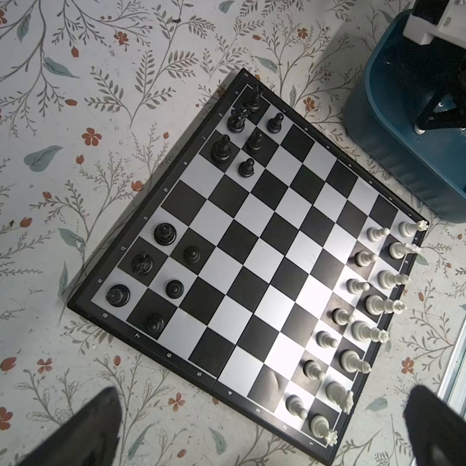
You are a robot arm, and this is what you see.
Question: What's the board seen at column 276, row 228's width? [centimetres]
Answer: Around 28.0 centimeters

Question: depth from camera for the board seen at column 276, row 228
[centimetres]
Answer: Around 30.4 centimeters

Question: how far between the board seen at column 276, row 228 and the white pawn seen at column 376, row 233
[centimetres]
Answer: Around 11.7 centimeters

